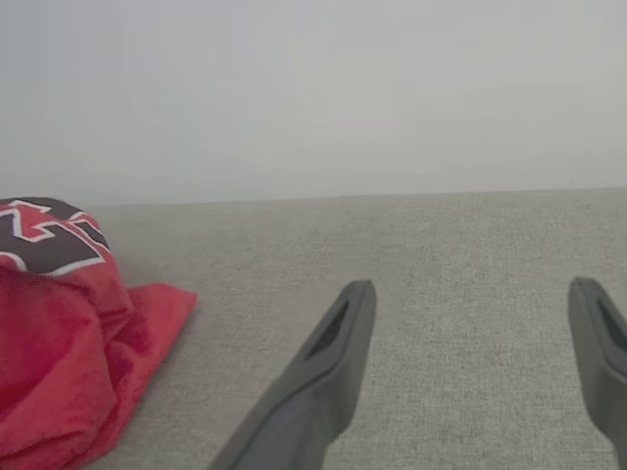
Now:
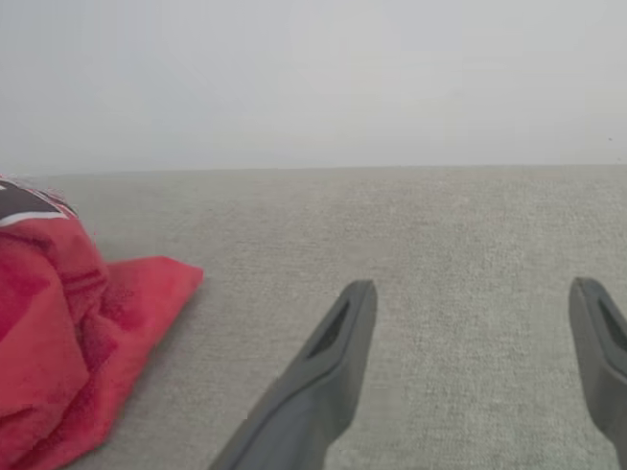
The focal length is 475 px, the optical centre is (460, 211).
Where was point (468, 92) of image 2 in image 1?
[433, 125]
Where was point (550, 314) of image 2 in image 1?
[494, 319]
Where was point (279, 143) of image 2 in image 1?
[258, 174]
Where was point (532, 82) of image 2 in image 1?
[491, 115]
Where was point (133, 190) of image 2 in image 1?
[125, 223]
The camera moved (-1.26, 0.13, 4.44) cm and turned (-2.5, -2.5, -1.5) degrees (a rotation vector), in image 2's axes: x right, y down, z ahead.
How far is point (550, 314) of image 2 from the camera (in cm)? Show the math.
Match in image 1: (494, 319)
Lens distortion: small
With the camera's turn undone = (494, 319) rotated by (2.5, 2.5, 1.5) degrees = (512, 299)
Disparity in x = 512 - 550 = -38 px
Pixels from centre = 512 - 460 = 52 px
Depth = (focal length * move right - pixels from centre * move ahead) / disparity = (475 * (-1.26) - 52 * 4.44) / (-38) = (-598.5 - 230.88) / (-38) = -829.38 / (-38) = 21.8 cm
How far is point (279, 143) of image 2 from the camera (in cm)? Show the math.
Match in image 1: (258, 174)
Lens distortion: small
With the camera's turn undone = (258, 174) rotated by (2.5, 2.5, 1.5) degrees = (282, 149)
Disparity in y = 149 - 143 = 6 px, too small to triangulate
Depth ~ 54.3 cm
